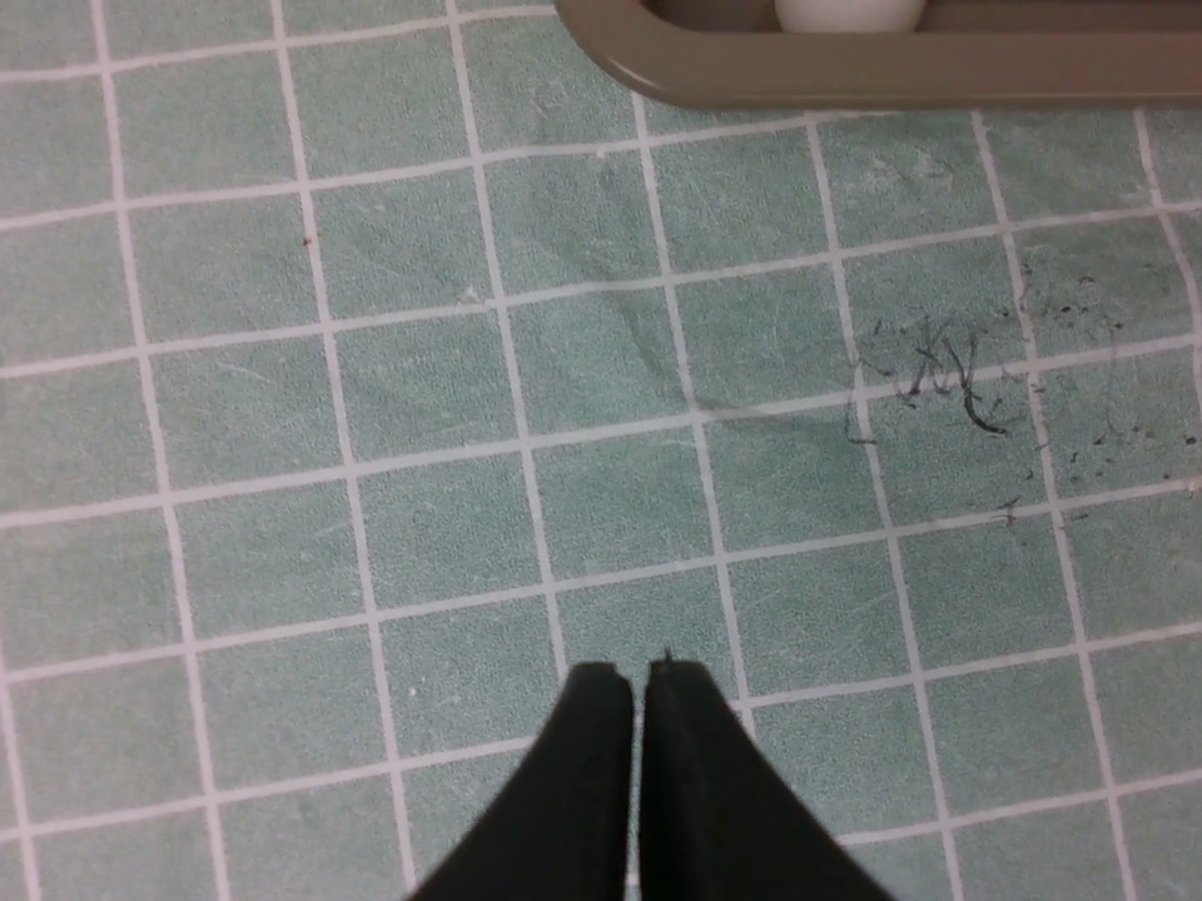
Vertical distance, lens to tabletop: 30.5 cm.
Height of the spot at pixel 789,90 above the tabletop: 8.8 cm.
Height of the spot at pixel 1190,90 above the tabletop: 8.6 cm.
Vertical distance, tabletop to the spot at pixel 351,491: 0.0 cm.
